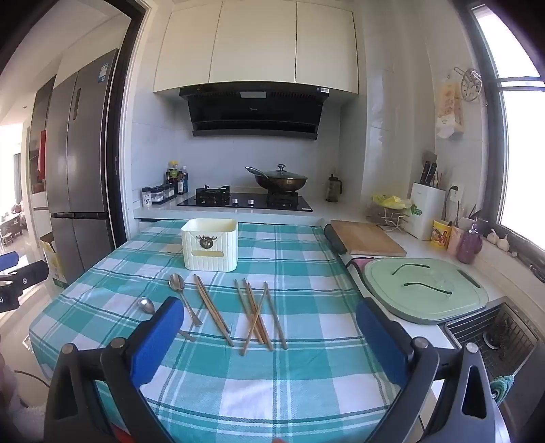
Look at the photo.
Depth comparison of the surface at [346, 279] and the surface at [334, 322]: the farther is the surface at [346, 279].
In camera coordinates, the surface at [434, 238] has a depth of 71 cm.
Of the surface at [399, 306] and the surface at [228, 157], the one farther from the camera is the surface at [228, 157].
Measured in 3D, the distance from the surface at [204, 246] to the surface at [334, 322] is 40 cm.
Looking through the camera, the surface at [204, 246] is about 57 cm away.
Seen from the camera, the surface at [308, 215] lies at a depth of 102 cm.
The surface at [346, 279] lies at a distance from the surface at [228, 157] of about 125 cm.
